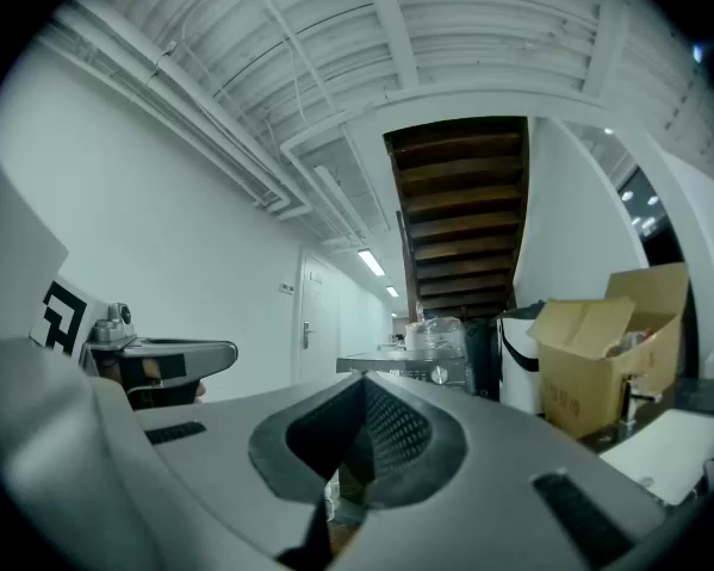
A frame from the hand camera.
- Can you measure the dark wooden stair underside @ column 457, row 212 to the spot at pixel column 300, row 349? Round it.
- 2.3 metres
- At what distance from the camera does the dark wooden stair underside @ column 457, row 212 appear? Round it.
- 1.6 metres
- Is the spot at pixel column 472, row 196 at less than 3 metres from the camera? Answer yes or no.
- Yes
